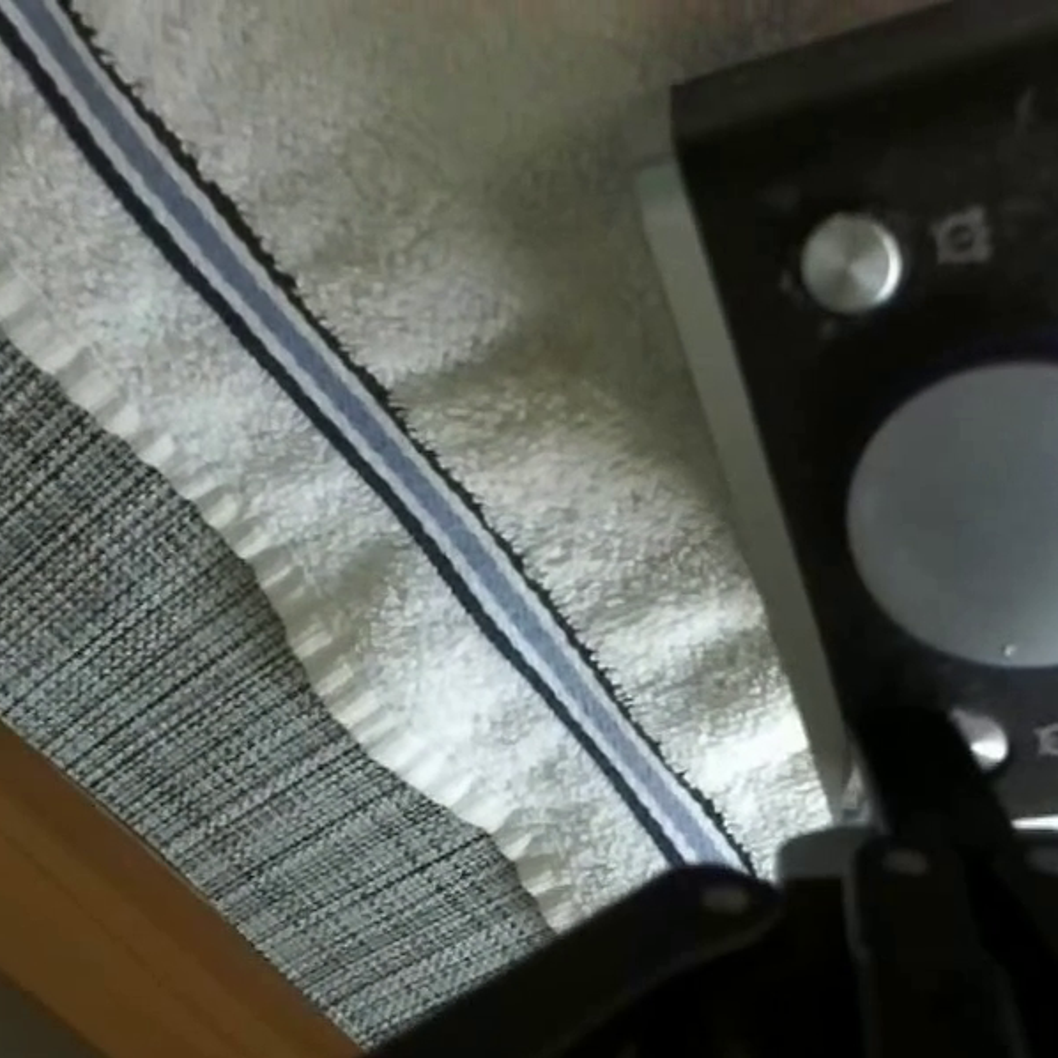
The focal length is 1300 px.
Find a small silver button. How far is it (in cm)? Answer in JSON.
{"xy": [853, 262], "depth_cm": 13.5}
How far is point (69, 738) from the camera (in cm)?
30.1
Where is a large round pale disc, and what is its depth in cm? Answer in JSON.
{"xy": [1028, 512], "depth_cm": 14.3}
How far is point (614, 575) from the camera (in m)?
0.243
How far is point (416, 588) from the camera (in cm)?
25.0
